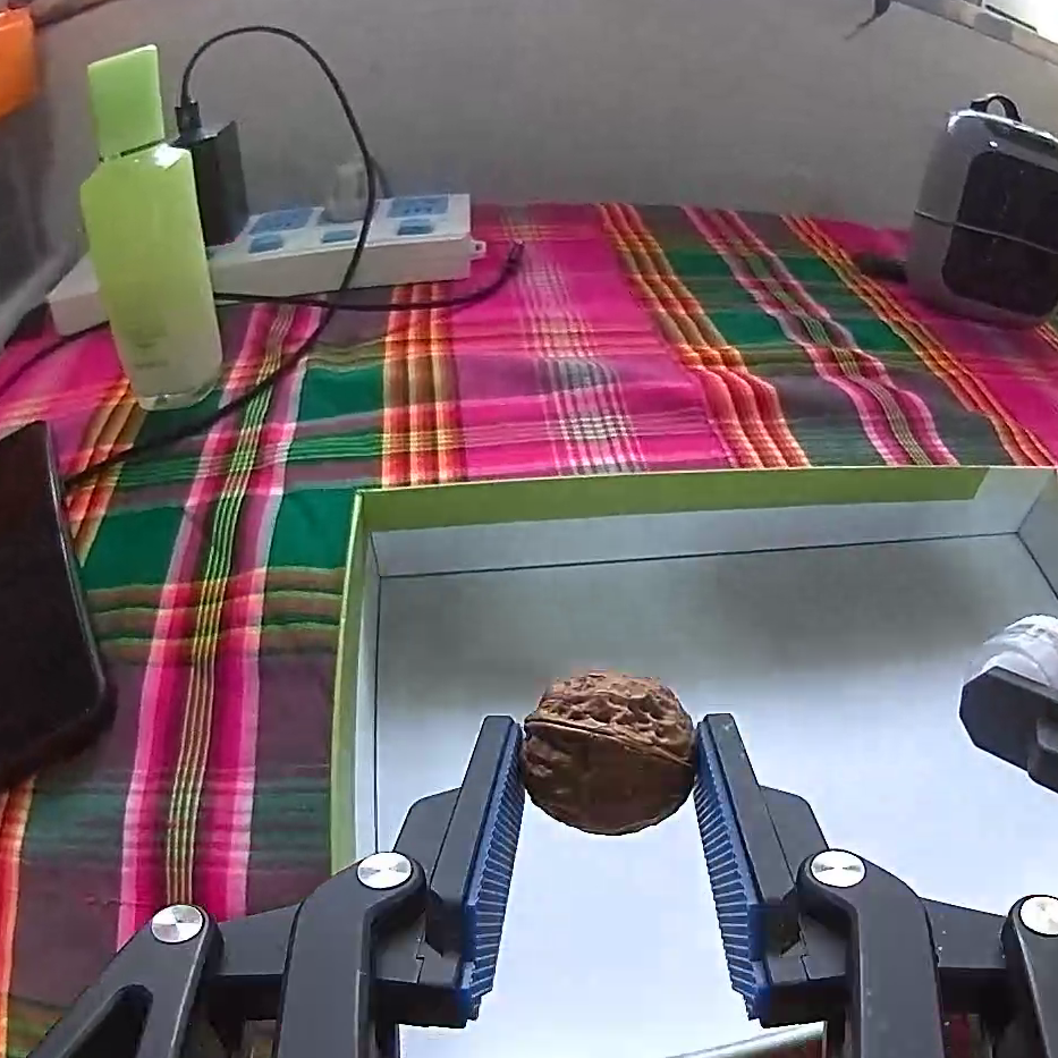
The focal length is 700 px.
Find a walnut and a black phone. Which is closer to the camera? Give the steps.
Walnut: pixel (608, 753), depth: about 10.7 cm
Black phone: pixel (7, 606), depth: about 16.6 cm
Compare the depths: 10.7 < 16.6
Answer: walnut
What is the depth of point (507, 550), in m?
0.201
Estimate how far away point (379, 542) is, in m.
0.190
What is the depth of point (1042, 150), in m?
0.298
